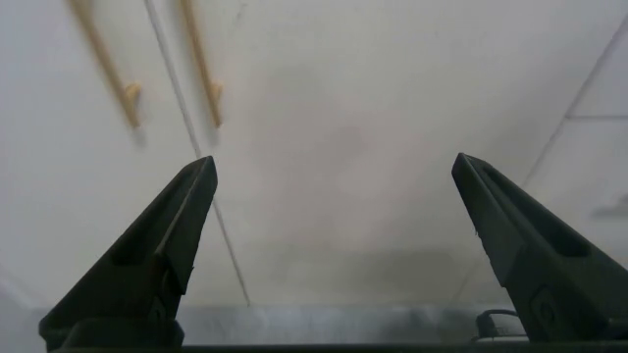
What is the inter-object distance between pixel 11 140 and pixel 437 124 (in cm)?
44.5

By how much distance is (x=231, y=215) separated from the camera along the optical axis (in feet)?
1.39

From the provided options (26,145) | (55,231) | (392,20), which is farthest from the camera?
(55,231)

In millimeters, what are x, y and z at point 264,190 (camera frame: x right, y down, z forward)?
(-62, 15, 390)

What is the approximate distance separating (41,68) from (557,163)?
54.7 cm

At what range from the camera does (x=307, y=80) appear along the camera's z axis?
28.7 centimetres

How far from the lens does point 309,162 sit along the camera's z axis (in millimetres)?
358

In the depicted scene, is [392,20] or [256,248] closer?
[392,20]

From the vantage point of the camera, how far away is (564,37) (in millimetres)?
269

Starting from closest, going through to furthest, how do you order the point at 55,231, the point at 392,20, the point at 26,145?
the point at 392,20, the point at 26,145, the point at 55,231

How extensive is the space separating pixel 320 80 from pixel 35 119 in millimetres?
283

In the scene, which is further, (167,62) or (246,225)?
(246,225)

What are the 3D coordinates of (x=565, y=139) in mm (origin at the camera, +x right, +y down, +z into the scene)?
(282, -43, 351)

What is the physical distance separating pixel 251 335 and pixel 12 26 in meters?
0.69

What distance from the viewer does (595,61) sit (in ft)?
0.94

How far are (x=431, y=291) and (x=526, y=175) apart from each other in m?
0.32

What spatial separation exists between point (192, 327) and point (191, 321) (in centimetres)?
1.3

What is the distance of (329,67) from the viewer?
279 mm

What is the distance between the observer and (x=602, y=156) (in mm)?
374

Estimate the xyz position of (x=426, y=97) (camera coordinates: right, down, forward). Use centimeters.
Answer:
(10.7, -7.8, 30.4)

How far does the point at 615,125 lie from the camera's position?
1.120 ft

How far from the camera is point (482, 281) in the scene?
0.60 m

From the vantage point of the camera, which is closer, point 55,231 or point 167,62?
point 167,62
